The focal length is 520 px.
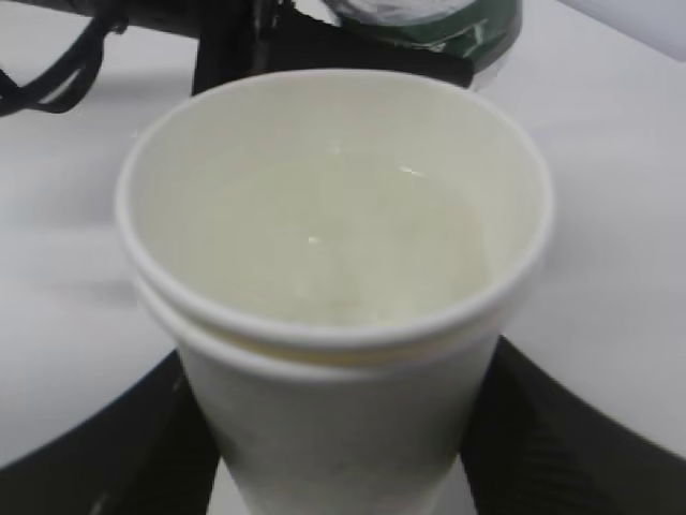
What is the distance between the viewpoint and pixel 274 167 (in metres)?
0.112

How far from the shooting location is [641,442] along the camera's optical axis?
7.2 centimetres

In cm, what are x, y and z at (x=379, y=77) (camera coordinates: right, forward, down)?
(0.7, 10.2, -3.1)

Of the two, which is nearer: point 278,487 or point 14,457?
point 278,487

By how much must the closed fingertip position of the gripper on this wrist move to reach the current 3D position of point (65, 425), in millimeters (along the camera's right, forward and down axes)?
(-94, 59, 38)

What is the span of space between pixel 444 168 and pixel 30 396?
0.171m

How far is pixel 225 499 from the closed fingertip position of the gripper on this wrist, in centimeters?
7.5

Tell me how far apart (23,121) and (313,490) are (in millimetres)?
365

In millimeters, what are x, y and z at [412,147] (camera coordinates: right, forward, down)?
(14, 107, -18)

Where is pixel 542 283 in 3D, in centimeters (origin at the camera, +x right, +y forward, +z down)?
(8.7, 23.2, 2.0)

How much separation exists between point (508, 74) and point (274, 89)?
36.5 centimetres

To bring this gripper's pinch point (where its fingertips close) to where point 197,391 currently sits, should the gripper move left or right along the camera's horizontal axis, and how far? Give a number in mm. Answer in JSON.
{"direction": "left", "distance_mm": 23}

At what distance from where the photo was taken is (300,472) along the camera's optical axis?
8.9cm

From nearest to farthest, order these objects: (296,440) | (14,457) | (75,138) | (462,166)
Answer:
(296,440) < (462,166) < (14,457) < (75,138)

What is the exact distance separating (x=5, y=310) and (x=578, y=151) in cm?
31.4

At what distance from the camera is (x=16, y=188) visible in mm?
296

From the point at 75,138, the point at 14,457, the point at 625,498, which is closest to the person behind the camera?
the point at 625,498

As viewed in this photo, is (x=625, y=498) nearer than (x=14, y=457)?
Yes

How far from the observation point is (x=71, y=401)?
187 millimetres

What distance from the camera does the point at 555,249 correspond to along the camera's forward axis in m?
0.250

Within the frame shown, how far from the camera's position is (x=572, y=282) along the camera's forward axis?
23.2cm

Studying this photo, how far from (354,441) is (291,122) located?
0.204ft

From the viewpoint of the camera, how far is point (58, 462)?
6.6 cm

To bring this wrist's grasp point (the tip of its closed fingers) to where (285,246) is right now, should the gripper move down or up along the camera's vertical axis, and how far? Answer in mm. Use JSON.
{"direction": "up", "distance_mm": 24}

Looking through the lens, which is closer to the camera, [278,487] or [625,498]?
[625,498]

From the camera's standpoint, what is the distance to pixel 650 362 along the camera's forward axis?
198 millimetres

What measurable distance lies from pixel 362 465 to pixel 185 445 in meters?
0.029
